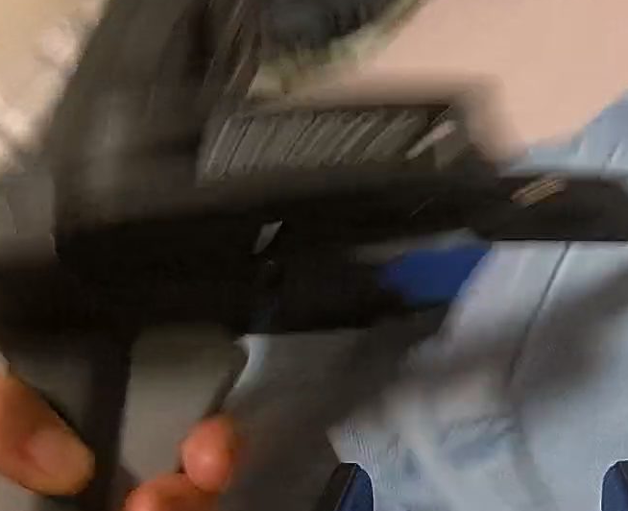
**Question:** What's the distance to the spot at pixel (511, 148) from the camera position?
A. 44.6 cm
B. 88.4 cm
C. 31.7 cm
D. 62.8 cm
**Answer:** C

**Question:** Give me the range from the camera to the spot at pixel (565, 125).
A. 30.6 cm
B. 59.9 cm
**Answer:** A

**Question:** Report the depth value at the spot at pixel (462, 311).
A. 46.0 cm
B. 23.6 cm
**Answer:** B

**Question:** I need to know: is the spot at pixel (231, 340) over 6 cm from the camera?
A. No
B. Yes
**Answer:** B

